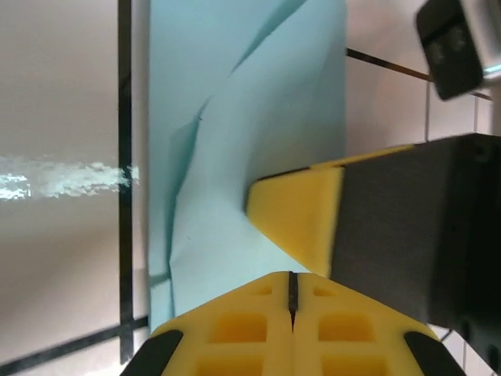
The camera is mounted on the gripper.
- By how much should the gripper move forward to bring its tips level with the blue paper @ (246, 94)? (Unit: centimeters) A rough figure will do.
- Around 6 centimetres.
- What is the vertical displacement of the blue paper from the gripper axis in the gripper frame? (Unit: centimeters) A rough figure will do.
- Up 4 centimetres.
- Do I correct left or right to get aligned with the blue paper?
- Left.
